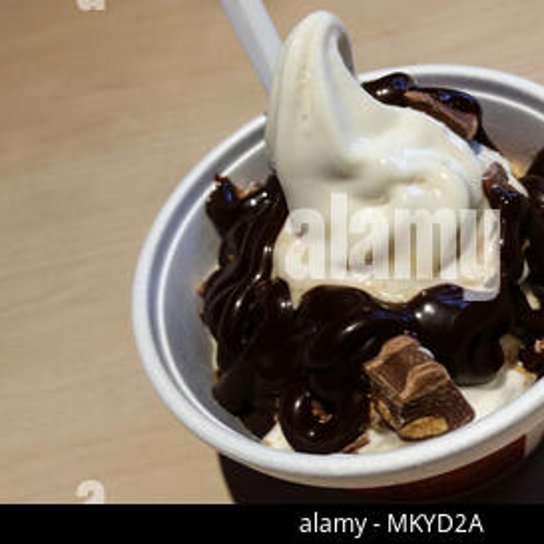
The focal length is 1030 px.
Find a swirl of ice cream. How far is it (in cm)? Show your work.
Pixel: (365, 172)
Opposite edges: (283, 46), (437, 283)
Apparent size = sqrt((437 - 283)^2 + (283 - 46)^2) = 283 px
Real size ≈ 6.0 cm
Distance = focal length * real size / apparent size = 1030 * 6.0 / 283 = 21.8 cm
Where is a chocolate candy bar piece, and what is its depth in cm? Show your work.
Pixel: (415, 391)
Opposite edges: (379, 353), (451, 429)
Apparent size = sqrt((451 - 379)^2 + (429 - 353)^2) = 105 px
Real size ≈ 2.1 cm
Distance = focal length * real size / apparent size = 1030 * 2.1 / 105 = 20.6 cm
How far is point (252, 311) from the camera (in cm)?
23.2
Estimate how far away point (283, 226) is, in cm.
23.7
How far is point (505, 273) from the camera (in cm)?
22.0
